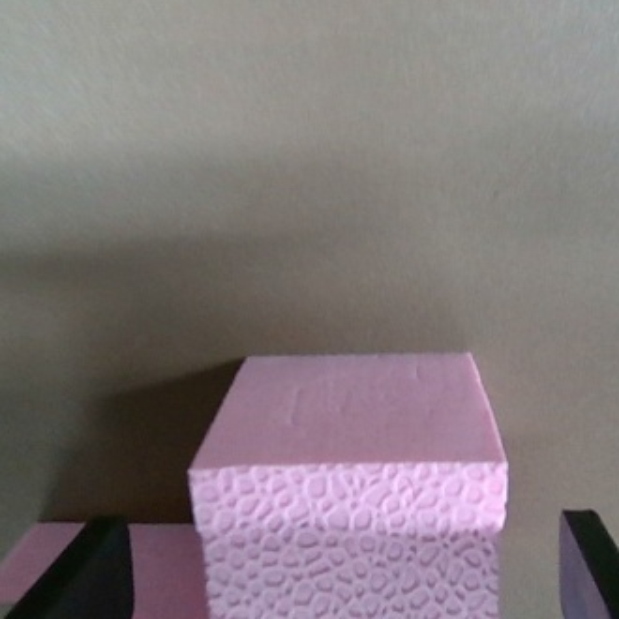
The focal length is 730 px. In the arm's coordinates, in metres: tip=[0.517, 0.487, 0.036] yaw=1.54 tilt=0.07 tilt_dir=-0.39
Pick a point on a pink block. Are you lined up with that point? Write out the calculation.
Pink block: pixel (349, 473)
Going straight down, the gripper lands at: (346, 526)
Gap right in the image ≈ 0.003 m
Gap up in the image ≈ 0.026 m
Image right, in the arm's axes = (cos(yaw), sin(yaw)) = (cos(1.54), sin(1.54)) = (0.031, 1.000)
Image up, in the arm's axes = (-sin(yaw), cos(yaw)) = (-1.000, 0.031)
Move = gap right × image right + gap up × image up = 0.003 × (0.031, 1.000) + 0.026 × (-1.000, 0.031) = (-0.026, 0.004) m
New position = tip + move = (0.517, 0.487) + (-0.026, 0.004) = (0.491, 0.491) m
Length of the move = √((-0.026)² + 0.004²) = 0.026 m
Lined up (within 0.02 m)? 0.026 ≥ 0.02, so no
